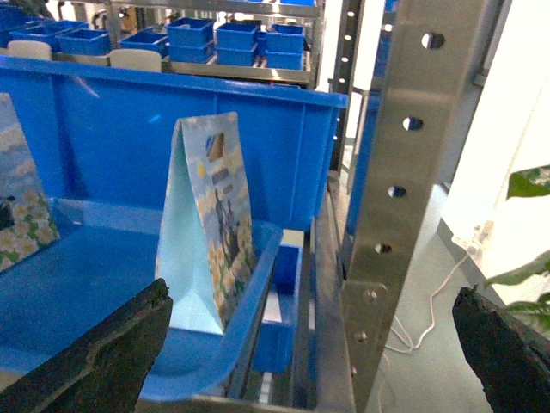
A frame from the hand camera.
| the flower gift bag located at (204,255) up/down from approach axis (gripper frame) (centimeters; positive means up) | -8.0 |
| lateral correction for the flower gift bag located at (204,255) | left |
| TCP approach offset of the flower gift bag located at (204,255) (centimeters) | 12.2 |
